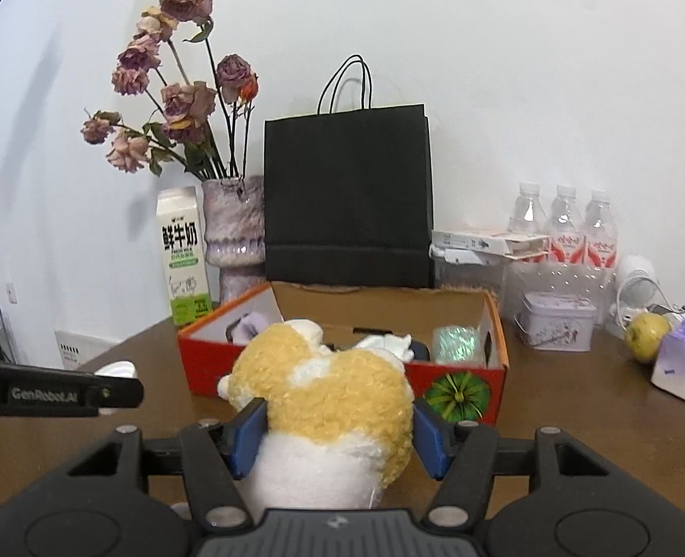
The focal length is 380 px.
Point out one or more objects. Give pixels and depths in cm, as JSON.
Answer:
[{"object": "tin", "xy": [557, 326], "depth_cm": 44.3}, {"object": "pear", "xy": [648, 336], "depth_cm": 36.3}]

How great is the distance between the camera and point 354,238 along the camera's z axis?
53.2 centimetres

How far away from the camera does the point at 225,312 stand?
17.80 inches

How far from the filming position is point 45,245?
959 mm

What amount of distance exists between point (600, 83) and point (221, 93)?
1.950ft

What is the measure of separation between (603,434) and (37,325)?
5.379 ft

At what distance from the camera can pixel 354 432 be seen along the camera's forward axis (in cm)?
11.3

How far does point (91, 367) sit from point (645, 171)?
3.018 feet

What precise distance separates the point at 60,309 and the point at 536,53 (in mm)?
1432

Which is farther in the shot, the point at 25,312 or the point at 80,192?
the point at 25,312

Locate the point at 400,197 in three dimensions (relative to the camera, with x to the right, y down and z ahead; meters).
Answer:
(0.077, -0.109, 0.494)

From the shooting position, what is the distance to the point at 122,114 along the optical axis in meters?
0.746

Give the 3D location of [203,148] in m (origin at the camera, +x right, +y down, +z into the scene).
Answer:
(-0.215, -0.207, 0.537)

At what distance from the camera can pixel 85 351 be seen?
987 millimetres

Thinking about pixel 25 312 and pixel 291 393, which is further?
pixel 25 312

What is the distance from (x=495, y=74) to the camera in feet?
1.675

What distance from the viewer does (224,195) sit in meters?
0.565

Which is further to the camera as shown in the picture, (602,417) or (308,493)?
(602,417)
